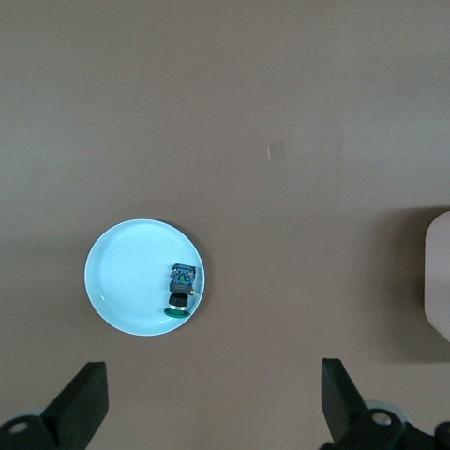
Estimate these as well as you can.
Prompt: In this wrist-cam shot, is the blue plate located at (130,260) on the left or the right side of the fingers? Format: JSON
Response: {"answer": "left"}

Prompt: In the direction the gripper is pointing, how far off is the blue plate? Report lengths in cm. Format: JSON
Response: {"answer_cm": 40.4}

